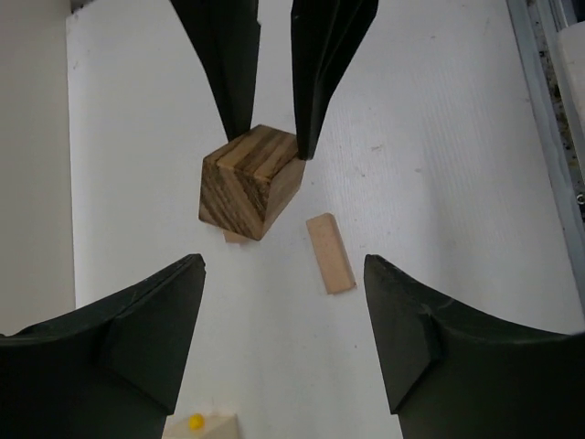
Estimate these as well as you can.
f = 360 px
The pale tan plank near (328, 251) has a depth from the camera of 0.416 metres.
Relative to the camera, pixel (420, 354) sits at a depth of 0.084 metres.
Pixel (442, 48) appears at a camera distance of 0.390 metres.
The camera is separated from pixel (232, 312) by 0.473 metres.
Measured from the camera, pixel (340, 367) is 0.407 metres away.
The estimated depth of pixel (409, 213) from the camera is 0.390 metres.
Measured from the camera, pixel (68, 217) is 0.622 metres away.
